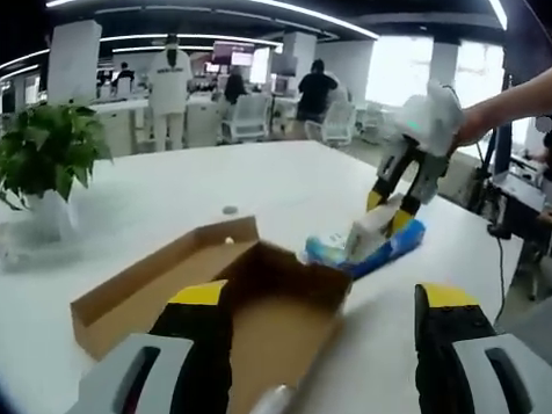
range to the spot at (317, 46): 6.11 meters
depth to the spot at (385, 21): 3.74 meters
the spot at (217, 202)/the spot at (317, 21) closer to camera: the spot at (217, 202)
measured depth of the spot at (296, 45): 5.65 meters
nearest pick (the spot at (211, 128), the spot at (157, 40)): the spot at (211, 128)
